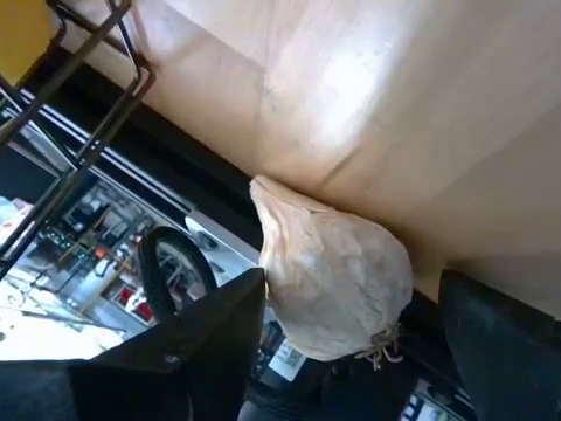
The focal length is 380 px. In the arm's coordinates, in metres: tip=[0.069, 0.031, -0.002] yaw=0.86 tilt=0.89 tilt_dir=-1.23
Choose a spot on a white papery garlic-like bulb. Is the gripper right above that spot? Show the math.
White papery garlic-like bulb: pixel (334, 281)
Where the gripper would land: (381, 235)
Offset right in the image ≈ -0.002 m
Offset up in the image ≈ 0.016 m, ignoring height (the point only appears below the landing spot because of the viewpoint)
Image right, in the arm's axes = (cos(yaw), sin(yaw)) = (cos(0.86), sin(0.86)) = (0.652, 0.758)
Image up, in the arm's axes = (-sin(yaw), cos(yaw)) = (-0.758, 0.652)
Move = offset right × image right + offset up × image up = -0.002 × (0.652, 0.758) + 0.016 × (-0.758, 0.652) = (-0.013, 0.009) m
Target = tip + move = (0.069, 0.031) + (-0.013, 0.009) = (0.056, 0.040) m
Distance to move = √((-0.013)² + 0.009²) = 0.016 m
Lined up (within 0.02 m)? 0.016 < 0.02, so yes
